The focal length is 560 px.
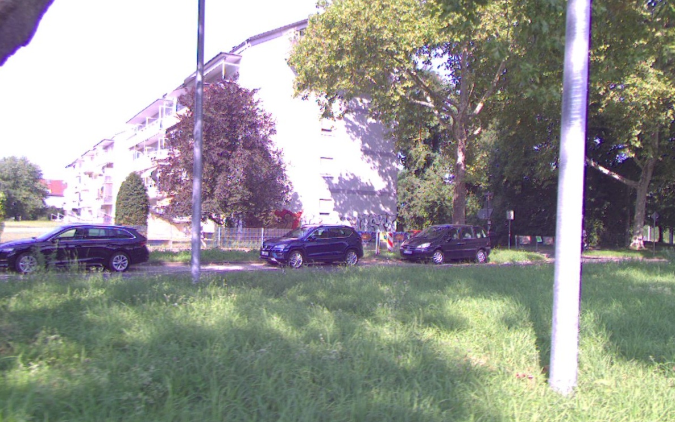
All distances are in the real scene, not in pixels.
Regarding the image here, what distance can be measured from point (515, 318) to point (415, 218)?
55.4 metres

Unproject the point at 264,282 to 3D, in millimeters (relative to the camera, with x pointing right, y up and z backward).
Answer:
(-1288, -1193, -9623)

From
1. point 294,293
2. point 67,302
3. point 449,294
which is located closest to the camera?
point 67,302

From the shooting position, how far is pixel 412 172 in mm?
61662

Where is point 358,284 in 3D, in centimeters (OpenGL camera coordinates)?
(33, -116, -928)

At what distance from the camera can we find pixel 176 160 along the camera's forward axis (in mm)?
28258

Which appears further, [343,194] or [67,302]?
[343,194]

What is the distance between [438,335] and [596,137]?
51624 millimetres

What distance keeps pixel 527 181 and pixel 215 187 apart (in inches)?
1507

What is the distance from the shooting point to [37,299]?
706 centimetres

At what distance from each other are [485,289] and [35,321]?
23.1 ft

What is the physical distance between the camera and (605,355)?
5.36 metres

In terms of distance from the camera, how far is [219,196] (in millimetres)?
28216

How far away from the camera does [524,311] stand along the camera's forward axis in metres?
7.10

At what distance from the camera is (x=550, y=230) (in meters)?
49.2

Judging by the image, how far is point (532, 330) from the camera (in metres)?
6.35

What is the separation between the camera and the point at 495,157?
165 ft

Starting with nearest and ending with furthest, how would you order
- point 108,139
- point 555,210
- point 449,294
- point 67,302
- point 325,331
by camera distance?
point 325,331 < point 67,302 < point 449,294 < point 555,210 < point 108,139

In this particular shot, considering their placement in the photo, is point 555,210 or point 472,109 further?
point 555,210

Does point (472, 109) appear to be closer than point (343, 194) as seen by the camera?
Yes

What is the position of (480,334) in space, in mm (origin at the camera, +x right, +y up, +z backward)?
(1503, -1266, -6065)

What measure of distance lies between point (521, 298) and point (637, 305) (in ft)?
4.80

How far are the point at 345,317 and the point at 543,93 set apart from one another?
12.3 ft
